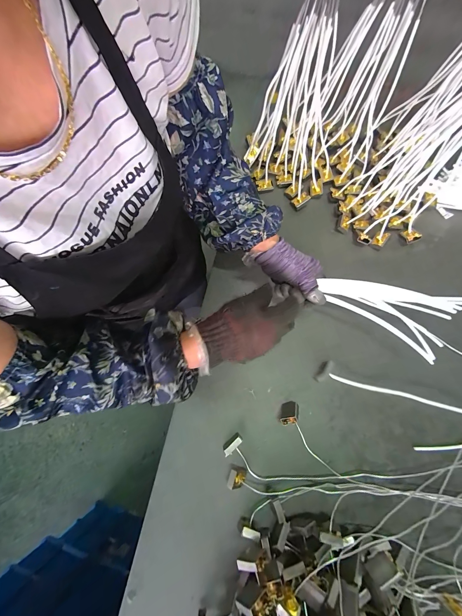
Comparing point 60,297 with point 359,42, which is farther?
point 359,42

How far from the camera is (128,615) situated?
0.355 m

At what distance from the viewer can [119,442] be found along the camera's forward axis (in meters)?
1.035

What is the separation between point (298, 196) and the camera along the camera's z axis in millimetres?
536

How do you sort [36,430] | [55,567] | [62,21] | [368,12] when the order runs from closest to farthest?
[62,21] < [368,12] < [55,567] < [36,430]

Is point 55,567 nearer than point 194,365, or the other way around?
point 194,365

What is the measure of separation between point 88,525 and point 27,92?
3.650 feet

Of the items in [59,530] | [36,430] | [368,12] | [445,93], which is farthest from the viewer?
[36,430]

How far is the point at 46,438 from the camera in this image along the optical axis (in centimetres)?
100.6

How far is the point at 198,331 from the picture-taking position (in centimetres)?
29.7

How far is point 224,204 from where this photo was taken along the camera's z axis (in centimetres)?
37.9

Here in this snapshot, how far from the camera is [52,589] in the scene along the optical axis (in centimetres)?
55.0

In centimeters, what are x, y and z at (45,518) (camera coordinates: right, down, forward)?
(-68.2, 77.4, 92.4)

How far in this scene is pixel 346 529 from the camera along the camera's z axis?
383 mm

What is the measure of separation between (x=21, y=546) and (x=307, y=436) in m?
1.179

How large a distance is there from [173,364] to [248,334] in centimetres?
9.1

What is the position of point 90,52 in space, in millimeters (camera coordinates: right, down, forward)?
(-84, -153, 150)

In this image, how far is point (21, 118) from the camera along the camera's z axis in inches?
5.53

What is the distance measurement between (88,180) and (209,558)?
20.15 inches

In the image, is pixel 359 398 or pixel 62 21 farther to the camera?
pixel 359 398

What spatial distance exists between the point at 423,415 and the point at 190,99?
56.7 centimetres

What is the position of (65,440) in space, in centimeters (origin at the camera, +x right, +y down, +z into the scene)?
(-66.2, 53.3, 100.9)

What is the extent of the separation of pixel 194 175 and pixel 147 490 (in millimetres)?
1114
